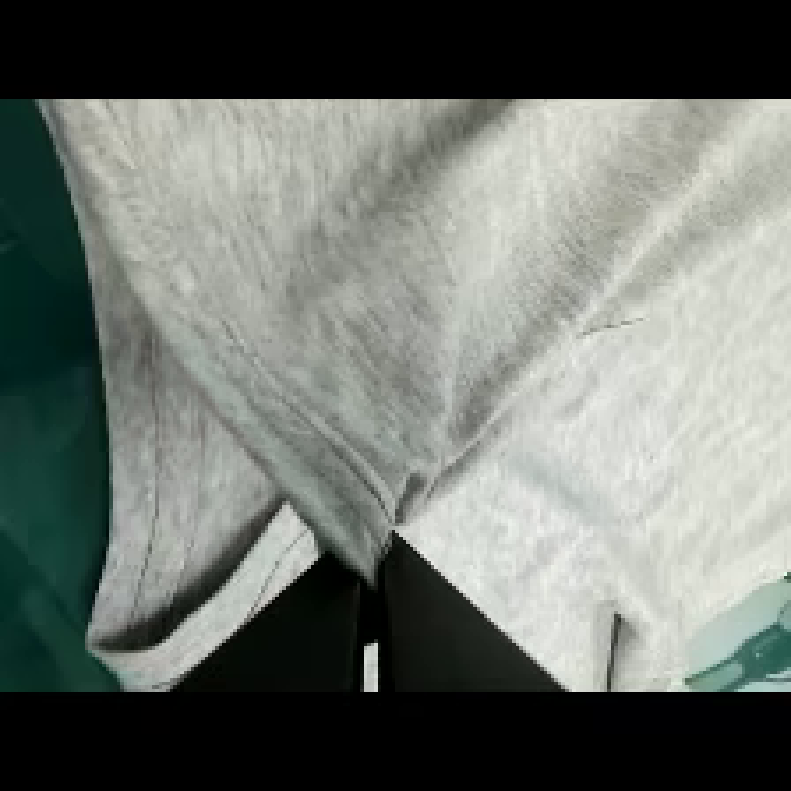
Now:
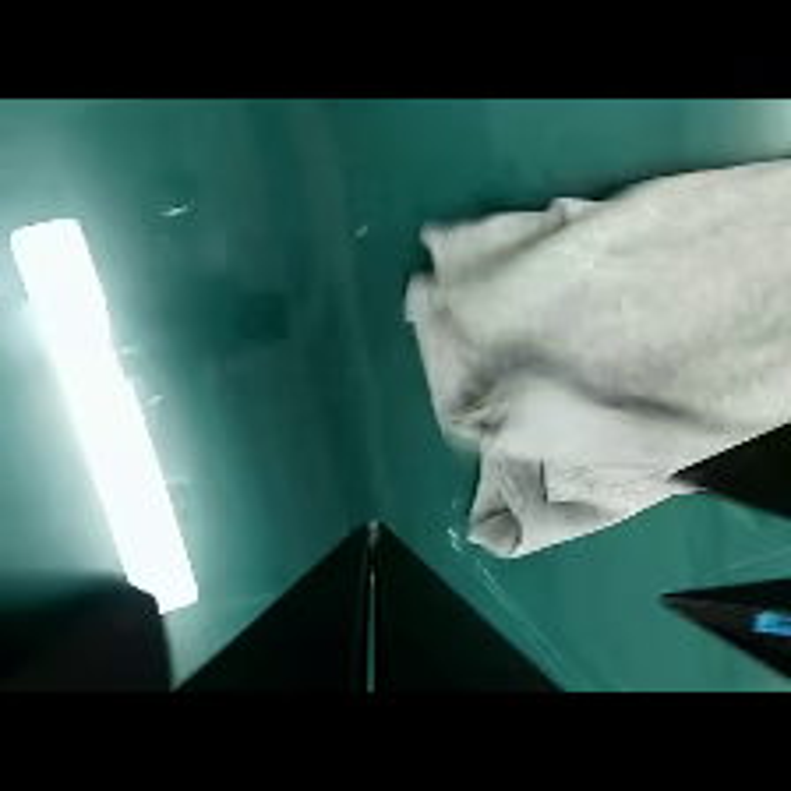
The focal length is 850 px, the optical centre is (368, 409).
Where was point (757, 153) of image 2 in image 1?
out of view
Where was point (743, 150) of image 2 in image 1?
out of view
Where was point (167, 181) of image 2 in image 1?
out of view
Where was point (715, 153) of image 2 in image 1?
out of view
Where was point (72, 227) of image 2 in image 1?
out of view
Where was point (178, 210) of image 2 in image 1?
out of view
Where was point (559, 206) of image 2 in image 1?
out of view
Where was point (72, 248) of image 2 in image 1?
out of view
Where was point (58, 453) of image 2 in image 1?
out of view
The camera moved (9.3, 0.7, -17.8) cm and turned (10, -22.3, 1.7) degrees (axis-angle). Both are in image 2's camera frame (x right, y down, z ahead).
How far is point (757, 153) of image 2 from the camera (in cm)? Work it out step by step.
In image 1: out of view, so can't triangulate
Depth ~ 38.2 cm
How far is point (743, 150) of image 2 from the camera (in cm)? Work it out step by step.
In image 1: out of view, so can't triangulate
Depth ~ 38.0 cm
